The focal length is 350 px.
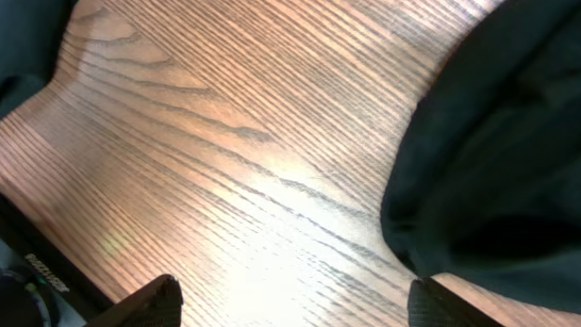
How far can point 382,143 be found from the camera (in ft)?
0.59

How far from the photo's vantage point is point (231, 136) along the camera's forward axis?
0.696ft

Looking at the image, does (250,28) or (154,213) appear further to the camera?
(154,213)

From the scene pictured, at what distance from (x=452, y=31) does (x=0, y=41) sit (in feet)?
0.95

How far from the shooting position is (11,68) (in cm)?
24.9

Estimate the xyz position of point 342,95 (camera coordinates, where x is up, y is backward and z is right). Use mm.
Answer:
(36, -183, 27)

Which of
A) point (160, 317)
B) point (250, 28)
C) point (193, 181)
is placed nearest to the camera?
point (160, 317)

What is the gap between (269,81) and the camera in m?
0.20

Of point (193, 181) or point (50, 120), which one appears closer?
point (193, 181)

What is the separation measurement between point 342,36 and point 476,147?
0.09 metres

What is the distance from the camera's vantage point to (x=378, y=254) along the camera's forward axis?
194 millimetres

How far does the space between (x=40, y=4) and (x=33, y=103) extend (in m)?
0.08

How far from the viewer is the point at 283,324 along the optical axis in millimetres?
227

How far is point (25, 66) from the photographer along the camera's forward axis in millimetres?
249

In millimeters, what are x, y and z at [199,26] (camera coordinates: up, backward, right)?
(81, -205, -54)

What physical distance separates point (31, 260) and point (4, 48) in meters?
0.16

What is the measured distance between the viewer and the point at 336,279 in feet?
0.68

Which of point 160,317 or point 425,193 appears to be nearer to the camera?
point 160,317

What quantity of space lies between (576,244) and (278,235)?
0.15 metres

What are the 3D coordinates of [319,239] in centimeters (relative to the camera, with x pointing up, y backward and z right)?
(-4.5, -20.5, 1.8)

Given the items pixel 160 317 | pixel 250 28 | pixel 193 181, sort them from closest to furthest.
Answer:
1. pixel 160 317
2. pixel 250 28
3. pixel 193 181

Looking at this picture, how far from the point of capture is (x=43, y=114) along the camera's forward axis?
26.8 centimetres

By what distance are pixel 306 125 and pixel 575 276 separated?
0.15m
